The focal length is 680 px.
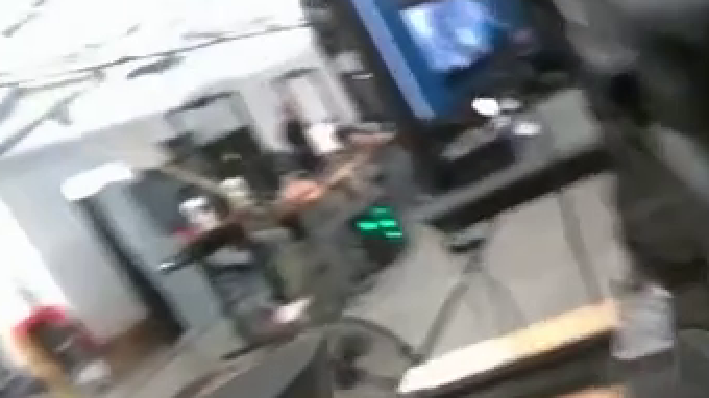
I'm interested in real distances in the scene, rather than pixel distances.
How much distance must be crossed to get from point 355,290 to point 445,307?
48.74 inches

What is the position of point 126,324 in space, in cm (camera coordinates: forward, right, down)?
(538.2, -173.8, 97.2)

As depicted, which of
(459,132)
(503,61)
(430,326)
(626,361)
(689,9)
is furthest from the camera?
(430,326)

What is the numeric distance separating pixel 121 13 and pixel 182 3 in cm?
42.6

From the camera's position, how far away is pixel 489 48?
1.201 meters

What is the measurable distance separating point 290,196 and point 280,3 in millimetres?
1654

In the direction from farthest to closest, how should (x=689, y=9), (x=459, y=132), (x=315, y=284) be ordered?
1. (x=315, y=284)
2. (x=459, y=132)
3. (x=689, y=9)

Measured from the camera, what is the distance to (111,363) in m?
5.378

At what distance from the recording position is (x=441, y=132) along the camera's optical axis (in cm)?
105.3

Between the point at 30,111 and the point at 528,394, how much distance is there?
5.242 meters

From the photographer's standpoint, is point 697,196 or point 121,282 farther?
point 121,282

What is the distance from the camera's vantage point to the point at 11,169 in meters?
5.200

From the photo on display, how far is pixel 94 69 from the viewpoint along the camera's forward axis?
204.12 inches

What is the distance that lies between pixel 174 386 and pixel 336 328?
7.477 ft

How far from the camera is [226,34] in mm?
5270

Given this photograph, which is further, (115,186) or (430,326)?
(115,186)

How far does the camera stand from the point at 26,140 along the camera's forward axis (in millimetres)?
5199

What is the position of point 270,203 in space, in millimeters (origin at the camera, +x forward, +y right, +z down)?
(4451, -526, 32)

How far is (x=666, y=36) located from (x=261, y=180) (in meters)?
4.438

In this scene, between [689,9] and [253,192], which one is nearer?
[689,9]

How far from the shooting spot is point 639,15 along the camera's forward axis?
20.7 centimetres

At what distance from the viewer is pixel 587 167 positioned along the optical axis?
0.940 m

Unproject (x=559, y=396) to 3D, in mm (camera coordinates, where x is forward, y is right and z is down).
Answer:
(616, 196, 189)
